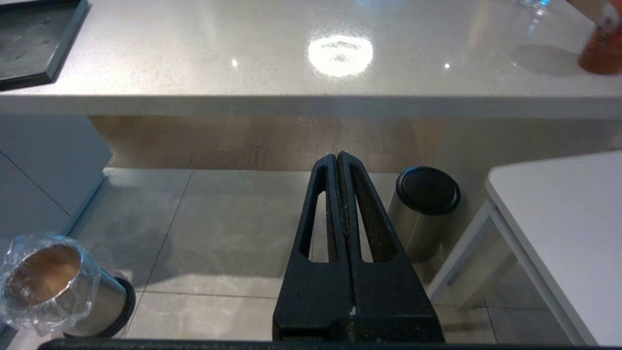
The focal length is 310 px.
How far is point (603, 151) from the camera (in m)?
0.527
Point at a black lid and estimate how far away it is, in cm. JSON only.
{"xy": [426, 187], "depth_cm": 101.0}
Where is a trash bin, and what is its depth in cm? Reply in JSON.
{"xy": [63, 295], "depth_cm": 81.7}
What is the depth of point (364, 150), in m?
1.542
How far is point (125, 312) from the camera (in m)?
1.039
